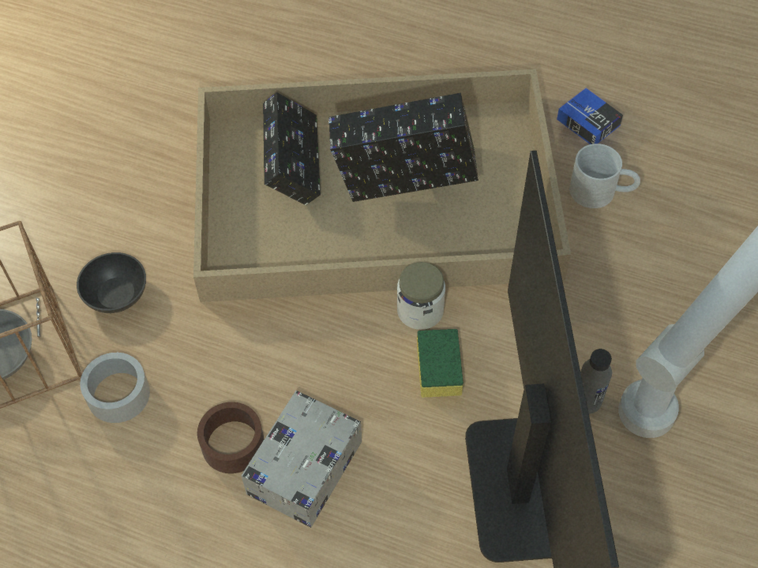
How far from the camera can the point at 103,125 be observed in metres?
2.060

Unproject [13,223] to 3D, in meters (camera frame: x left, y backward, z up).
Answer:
(0.550, -1.713, 0.091)

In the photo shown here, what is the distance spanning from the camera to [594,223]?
1934 millimetres

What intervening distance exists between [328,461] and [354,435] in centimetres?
6.1

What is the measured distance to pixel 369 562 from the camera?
1.619 m

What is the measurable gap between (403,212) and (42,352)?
63.7 centimetres

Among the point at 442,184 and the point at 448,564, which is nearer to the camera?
the point at 448,564

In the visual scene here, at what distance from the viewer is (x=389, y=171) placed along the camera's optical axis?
6.019ft

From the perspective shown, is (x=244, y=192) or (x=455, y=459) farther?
(x=244, y=192)

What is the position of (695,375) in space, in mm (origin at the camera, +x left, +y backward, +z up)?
(-494, -1776, -144)

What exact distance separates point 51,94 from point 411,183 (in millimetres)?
724

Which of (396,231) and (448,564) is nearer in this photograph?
(448,564)

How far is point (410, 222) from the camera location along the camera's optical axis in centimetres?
193.5

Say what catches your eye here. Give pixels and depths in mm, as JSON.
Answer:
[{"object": "box", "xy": [290, 149], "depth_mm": 1931}]

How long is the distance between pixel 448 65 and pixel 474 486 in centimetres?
84.7

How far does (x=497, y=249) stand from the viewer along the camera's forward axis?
6.245ft

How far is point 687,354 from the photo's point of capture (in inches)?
59.78

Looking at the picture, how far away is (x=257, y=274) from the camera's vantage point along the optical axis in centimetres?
179.9
